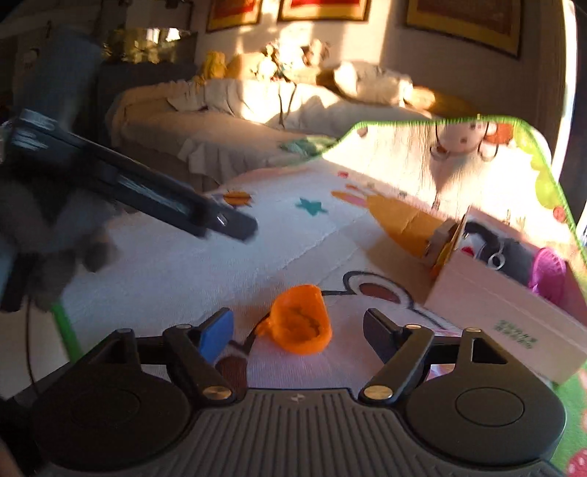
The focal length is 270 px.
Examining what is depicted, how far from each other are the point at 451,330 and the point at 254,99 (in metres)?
1.794

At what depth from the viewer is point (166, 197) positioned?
124 millimetres

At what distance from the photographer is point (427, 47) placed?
1.074 metres

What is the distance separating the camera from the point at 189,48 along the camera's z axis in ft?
6.659

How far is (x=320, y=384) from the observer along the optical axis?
16.7cm

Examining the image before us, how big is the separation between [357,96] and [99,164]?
52.58 inches

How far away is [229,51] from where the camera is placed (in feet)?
6.003

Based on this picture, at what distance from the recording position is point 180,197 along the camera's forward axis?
0.419 feet

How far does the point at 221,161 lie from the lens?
3.501 ft

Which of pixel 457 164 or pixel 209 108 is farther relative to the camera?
pixel 209 108

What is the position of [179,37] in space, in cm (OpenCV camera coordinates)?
(-125.0, -221.8, 204.3)

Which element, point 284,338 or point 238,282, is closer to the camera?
point 284,338

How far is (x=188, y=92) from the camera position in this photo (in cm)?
185.8

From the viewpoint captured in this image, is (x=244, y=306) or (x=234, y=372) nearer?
(x=234, y=372)

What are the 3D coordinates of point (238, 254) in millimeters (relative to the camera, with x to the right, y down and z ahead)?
(-60, 6, 271)

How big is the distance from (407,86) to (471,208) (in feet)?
3.355

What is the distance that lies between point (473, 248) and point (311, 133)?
50.92 inches

